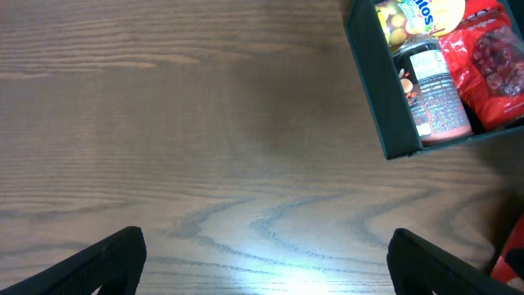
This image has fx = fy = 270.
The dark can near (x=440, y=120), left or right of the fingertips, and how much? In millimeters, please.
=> right by 166
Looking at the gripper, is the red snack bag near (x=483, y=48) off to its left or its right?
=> right
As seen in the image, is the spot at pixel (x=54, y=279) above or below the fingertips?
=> below
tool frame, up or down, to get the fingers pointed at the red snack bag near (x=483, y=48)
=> up
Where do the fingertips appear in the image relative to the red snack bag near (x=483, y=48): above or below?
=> below
